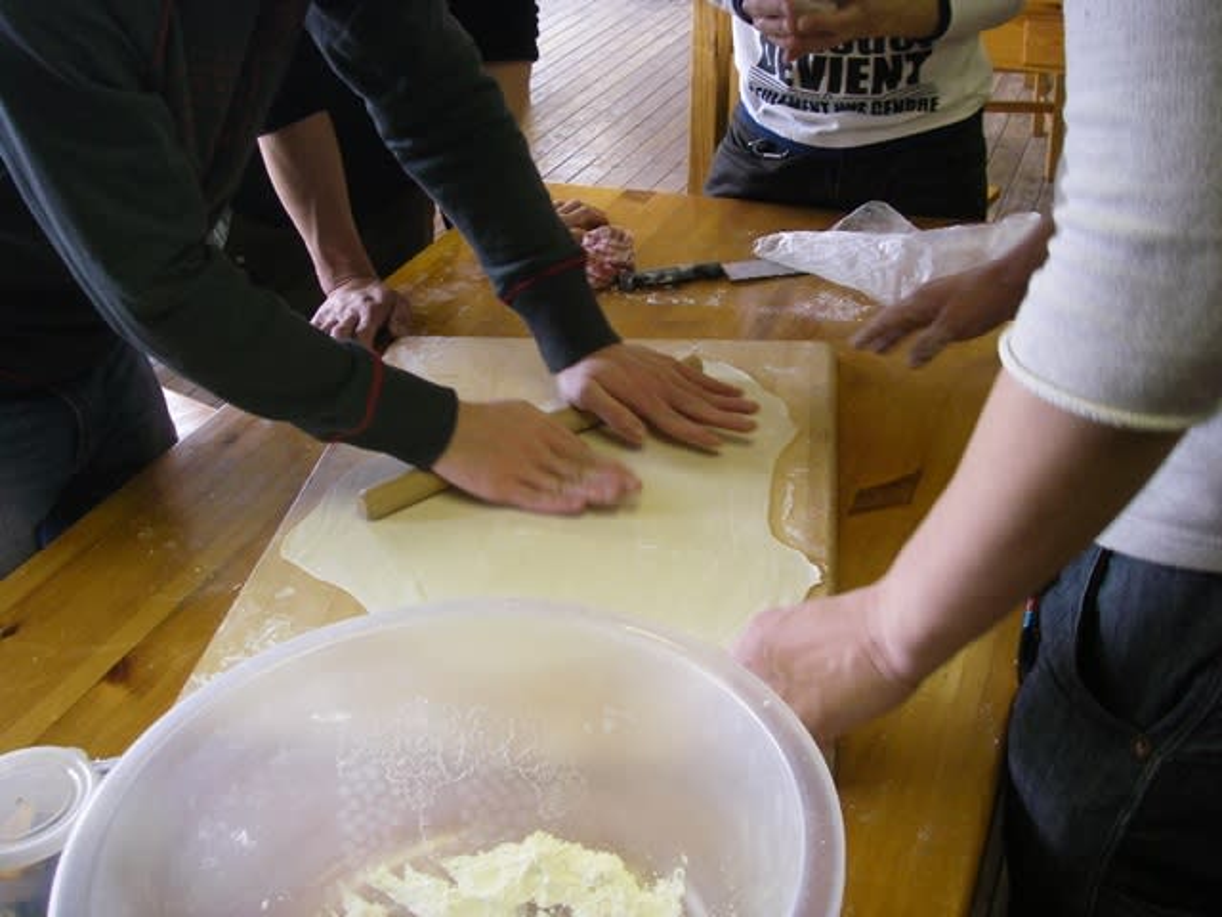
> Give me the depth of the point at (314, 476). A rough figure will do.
1.6 m
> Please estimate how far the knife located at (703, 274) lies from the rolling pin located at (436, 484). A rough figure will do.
0.5 m
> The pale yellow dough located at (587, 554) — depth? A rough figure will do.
1.5 m
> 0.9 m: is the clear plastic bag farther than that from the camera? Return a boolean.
true
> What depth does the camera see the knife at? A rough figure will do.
1.9 m
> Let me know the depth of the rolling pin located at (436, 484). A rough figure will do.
1.5 m
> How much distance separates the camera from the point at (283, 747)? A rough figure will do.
1.2 m
